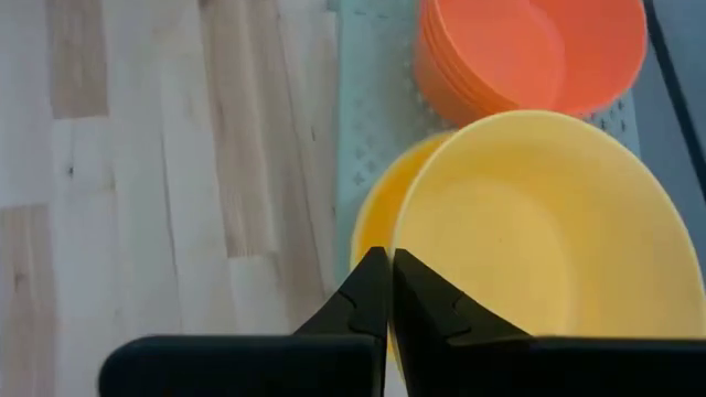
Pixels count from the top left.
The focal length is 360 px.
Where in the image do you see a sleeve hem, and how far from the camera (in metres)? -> I can't answer that: there isn't a sleeve hem in the photo.
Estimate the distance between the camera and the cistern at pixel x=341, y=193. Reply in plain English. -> I don't see any cistern in this image.
